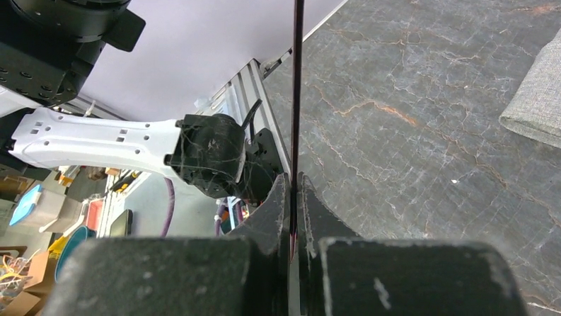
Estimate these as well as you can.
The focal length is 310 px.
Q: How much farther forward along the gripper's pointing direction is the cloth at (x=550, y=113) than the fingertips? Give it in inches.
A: Estimated 3.7 inches.
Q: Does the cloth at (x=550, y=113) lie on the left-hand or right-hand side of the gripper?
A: Right for the cloth at (x=550, y=113).
